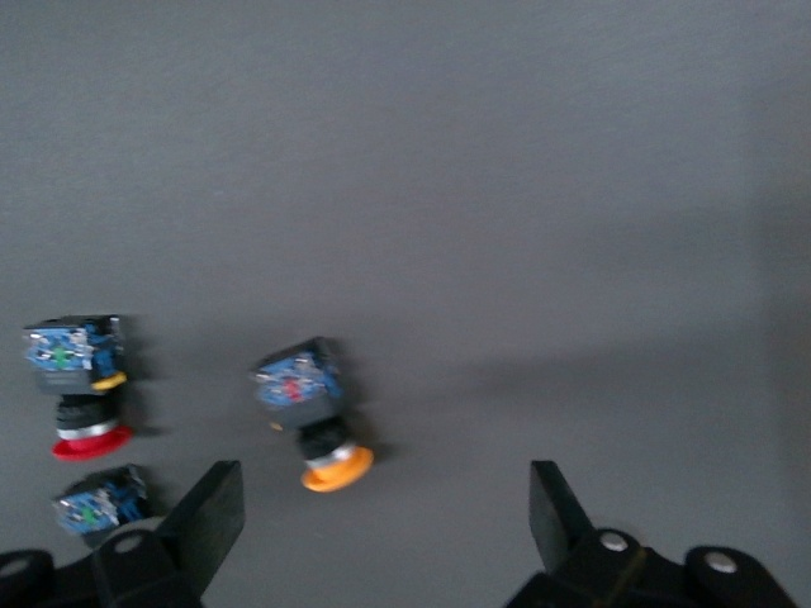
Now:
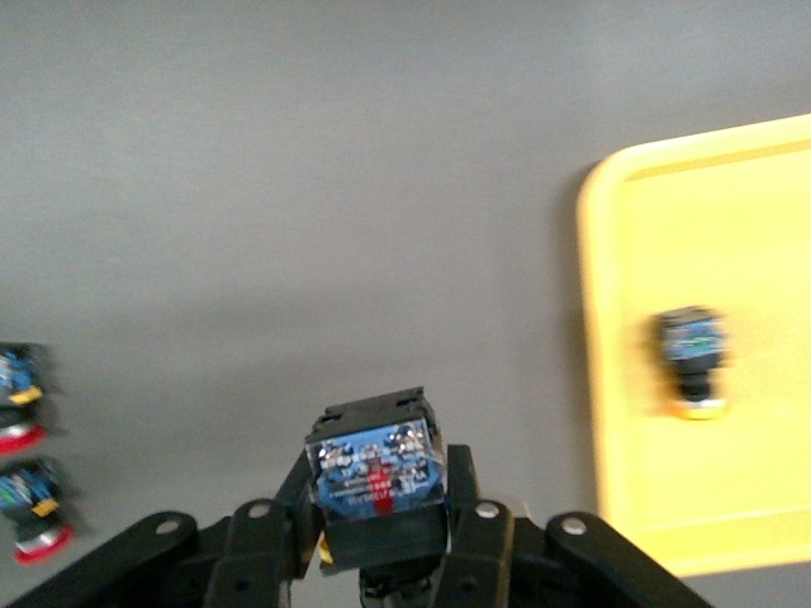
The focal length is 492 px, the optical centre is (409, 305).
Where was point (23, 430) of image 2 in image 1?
[107, 429]
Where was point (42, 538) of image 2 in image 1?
hidden
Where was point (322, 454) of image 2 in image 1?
moved
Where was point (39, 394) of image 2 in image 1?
[124, 382]
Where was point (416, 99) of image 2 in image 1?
out of view
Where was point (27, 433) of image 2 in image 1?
[111, 434]
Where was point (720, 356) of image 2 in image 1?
out of view
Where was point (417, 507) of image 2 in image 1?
moved
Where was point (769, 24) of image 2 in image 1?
out of view
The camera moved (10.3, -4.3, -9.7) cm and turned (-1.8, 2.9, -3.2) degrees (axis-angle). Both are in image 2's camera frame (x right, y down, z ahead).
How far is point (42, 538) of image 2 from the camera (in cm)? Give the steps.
Same point in image 1: hidden, so can't triangulate
Estimated depth ≈ 39.3 cm
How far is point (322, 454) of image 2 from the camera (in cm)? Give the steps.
Same point in image 1: it moved, so can't triangulate
Estimated depth ≈ 13.2 cm
